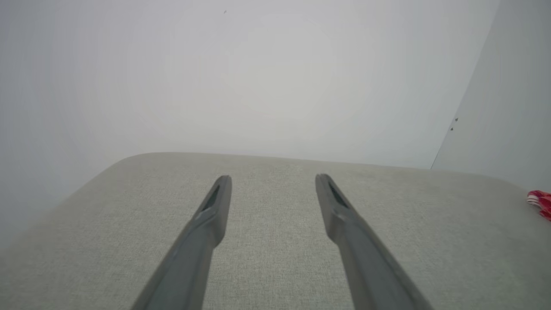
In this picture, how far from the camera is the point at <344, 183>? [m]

~0.443 m

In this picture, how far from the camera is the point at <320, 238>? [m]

~0.297 m

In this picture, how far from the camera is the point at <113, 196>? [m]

~0.368 m

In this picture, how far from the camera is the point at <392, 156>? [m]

~0.799 m

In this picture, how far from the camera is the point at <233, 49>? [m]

~0.608 m

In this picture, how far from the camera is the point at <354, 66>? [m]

~0.655 m

